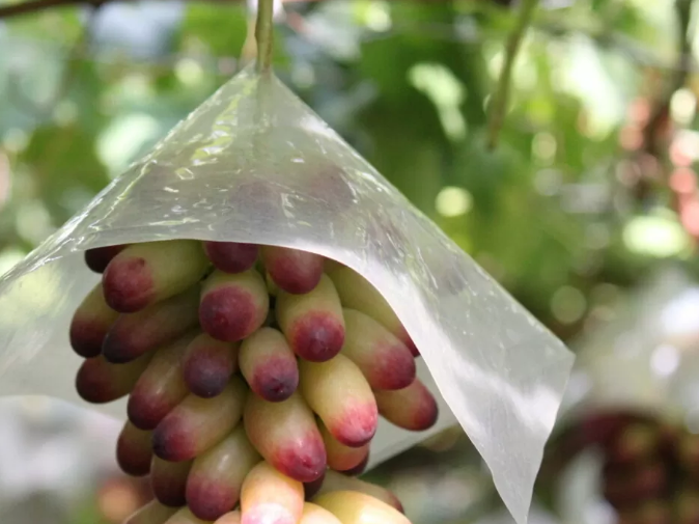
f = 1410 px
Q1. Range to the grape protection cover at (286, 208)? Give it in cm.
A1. Roughly 51.2 cm.

